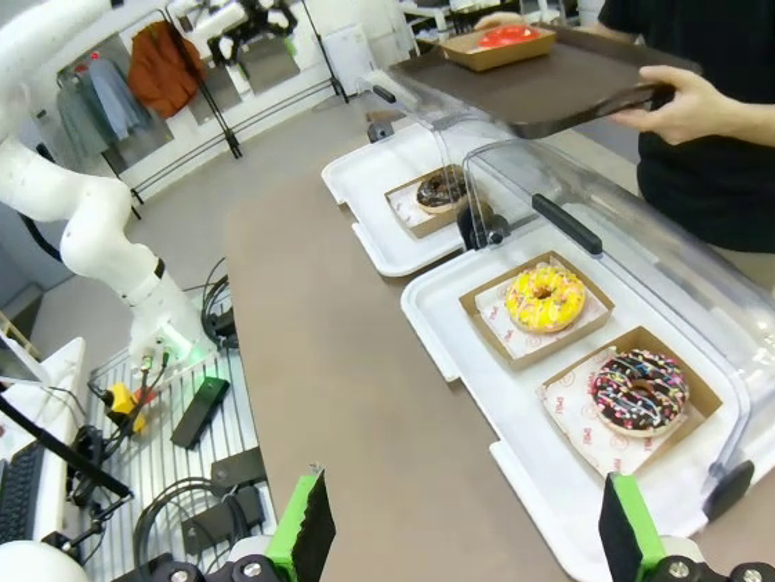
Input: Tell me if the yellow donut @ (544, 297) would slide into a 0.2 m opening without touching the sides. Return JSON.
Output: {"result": true}
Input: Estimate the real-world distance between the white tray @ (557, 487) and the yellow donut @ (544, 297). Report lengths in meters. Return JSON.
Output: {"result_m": 0.229}
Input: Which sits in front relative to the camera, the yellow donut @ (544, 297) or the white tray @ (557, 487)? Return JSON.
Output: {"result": "white tray"}
